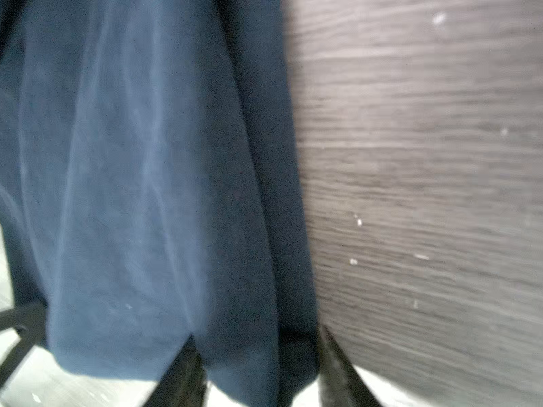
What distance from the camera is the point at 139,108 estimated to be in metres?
0.08

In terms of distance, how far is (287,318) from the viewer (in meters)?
0.09

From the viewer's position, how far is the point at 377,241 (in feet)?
0.26

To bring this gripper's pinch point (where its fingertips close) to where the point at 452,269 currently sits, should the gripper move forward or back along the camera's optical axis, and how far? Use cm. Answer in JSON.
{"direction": "back", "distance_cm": 2.3}

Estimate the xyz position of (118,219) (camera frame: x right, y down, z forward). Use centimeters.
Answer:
(-5.8, 0.6, 8.7)

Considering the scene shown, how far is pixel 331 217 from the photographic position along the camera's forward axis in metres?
0.08

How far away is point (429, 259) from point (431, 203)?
0.057ft

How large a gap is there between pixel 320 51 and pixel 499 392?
0.382ft

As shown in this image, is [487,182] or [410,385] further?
[410,385]

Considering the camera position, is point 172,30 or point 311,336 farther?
point 311,336

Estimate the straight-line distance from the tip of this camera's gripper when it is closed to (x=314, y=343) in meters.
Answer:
0.02

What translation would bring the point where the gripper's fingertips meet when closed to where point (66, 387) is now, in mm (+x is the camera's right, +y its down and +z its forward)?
(-216, 132, 146)

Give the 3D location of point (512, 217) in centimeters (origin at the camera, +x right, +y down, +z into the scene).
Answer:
(6.6, 0.4, 6.2)

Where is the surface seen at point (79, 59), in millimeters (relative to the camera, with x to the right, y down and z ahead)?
(-72, -51, 86)

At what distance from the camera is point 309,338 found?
0.305ft

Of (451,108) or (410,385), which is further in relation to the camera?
(410,385)

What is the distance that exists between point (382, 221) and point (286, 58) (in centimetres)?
5.9

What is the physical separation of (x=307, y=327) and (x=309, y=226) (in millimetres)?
40

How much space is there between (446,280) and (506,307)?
0.051 ft

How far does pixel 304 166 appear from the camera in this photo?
82mm

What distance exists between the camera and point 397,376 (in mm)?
85

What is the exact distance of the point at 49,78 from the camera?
3.69 inches

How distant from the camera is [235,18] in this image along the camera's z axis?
71 mm

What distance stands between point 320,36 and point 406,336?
0.10 meters

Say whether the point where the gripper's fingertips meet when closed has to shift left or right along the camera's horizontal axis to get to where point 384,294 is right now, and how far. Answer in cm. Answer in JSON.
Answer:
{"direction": "right", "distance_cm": 4.1}
